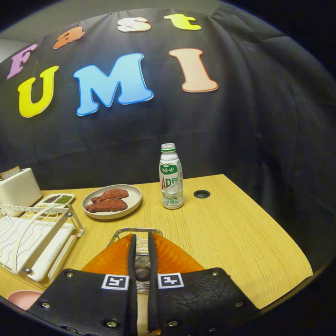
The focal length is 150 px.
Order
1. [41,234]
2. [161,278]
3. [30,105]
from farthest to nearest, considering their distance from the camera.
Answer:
[30,105] > [41,234] > [161,278]

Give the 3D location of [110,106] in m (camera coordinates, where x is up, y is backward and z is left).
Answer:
(0.297, -0.556, 0.229)

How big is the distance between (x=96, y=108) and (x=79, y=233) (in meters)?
0.547

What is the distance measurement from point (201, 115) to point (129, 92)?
12.51 inches

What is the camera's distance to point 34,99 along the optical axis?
1.573ft

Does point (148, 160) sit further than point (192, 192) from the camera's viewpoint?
Yes

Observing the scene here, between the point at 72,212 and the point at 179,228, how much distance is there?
0.263m

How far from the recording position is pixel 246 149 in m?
0.660

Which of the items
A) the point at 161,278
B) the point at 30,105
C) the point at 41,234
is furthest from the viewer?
the point at 30,105

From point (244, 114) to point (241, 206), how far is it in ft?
1.596

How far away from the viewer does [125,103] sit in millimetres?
558

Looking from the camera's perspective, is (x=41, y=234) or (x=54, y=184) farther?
(x=54, y=184)

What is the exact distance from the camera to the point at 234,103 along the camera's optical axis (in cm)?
59.6

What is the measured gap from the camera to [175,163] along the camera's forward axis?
0.384 meters

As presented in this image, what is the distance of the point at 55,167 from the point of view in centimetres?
59.4

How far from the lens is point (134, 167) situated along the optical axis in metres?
0.635

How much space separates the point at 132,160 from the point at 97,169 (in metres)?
0.166

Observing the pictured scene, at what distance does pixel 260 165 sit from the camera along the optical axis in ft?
2.262

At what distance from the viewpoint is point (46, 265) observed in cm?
15.5

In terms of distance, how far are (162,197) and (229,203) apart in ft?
0.655

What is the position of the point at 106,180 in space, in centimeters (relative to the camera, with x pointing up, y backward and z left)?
(-6.2, -63.9, 27.4)

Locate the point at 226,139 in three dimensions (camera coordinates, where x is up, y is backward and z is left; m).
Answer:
(0.144, -0.638, -0.262)

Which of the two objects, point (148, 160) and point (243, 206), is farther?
point (148, 160)
